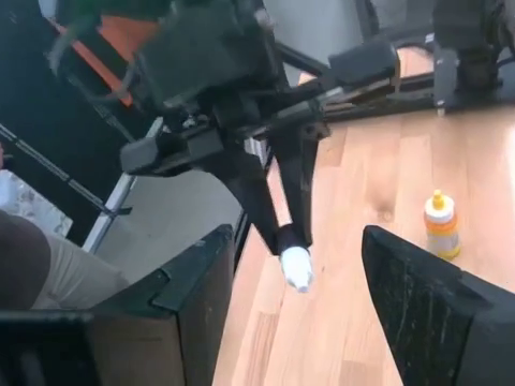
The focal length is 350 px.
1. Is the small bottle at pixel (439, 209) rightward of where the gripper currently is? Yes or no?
yes
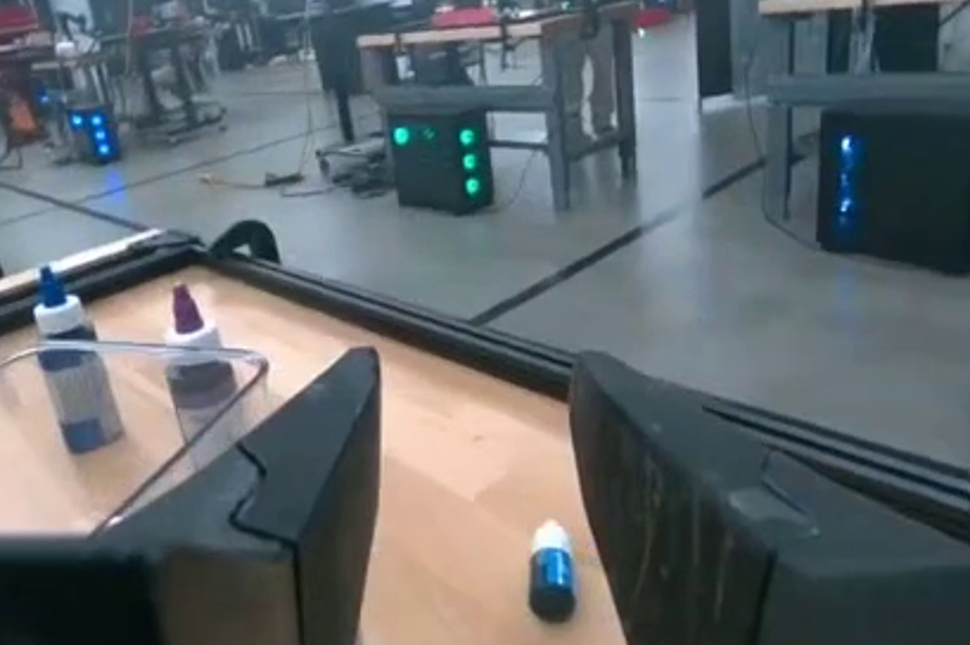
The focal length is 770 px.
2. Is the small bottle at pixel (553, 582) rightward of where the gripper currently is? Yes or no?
yes
